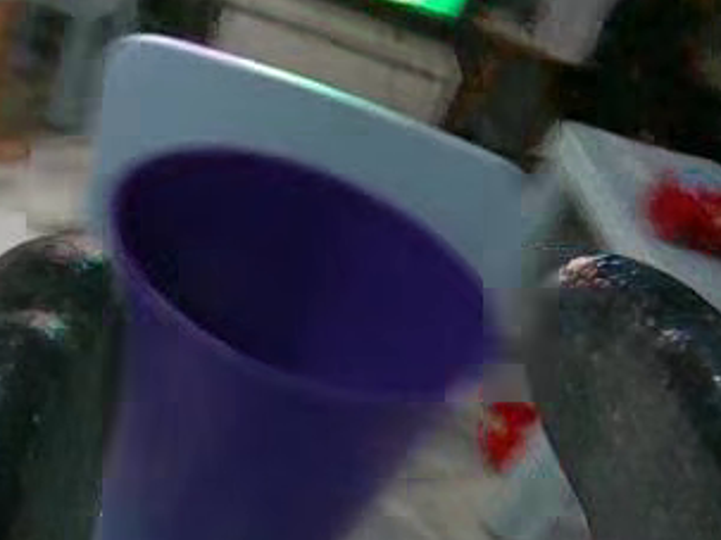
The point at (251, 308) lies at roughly 0.84 m from the camera.
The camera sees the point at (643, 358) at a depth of 0.08 m.
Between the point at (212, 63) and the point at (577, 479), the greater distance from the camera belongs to the point at (212, 63).
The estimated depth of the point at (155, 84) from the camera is 0.81 m.
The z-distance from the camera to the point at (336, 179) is 0.81 m.
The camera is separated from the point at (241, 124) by 0.83 m.
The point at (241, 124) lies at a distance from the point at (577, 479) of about 0.76 m.
